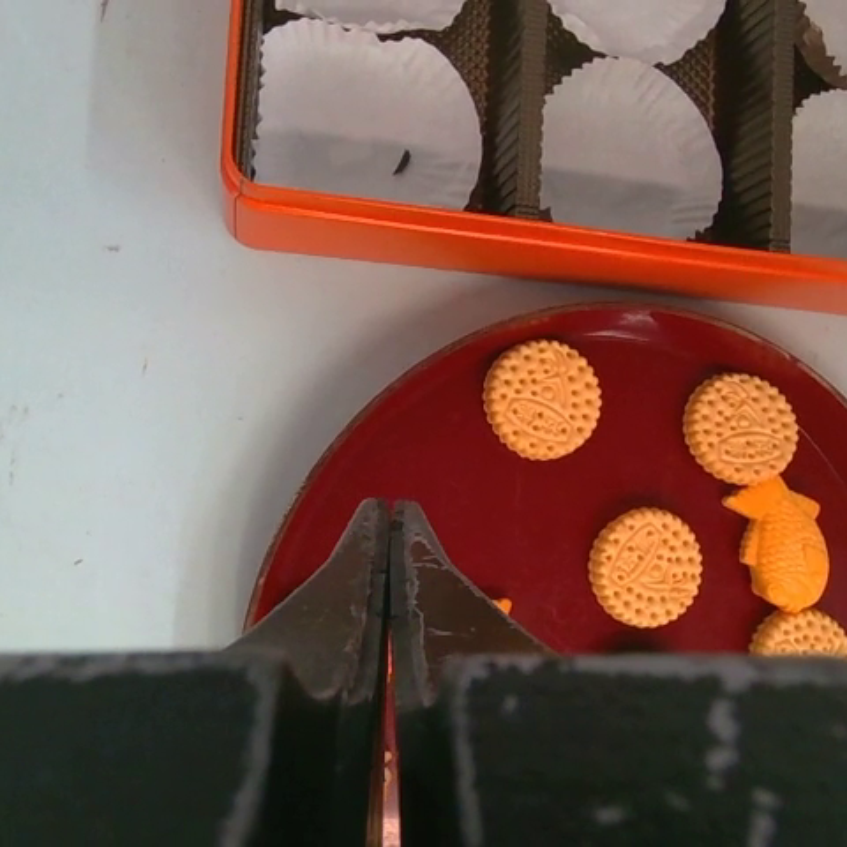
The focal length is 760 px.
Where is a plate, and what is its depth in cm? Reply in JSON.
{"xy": [517, 510], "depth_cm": 30.6}
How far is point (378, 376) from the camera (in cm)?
30.3
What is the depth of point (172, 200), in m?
0.291
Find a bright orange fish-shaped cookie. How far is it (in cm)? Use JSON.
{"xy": [782, 551], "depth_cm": 31.3}
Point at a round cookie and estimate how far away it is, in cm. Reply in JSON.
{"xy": [542, 396], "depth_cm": 30.2}
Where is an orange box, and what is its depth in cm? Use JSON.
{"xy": [283, 219], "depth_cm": 25.7}
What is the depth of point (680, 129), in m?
0.319
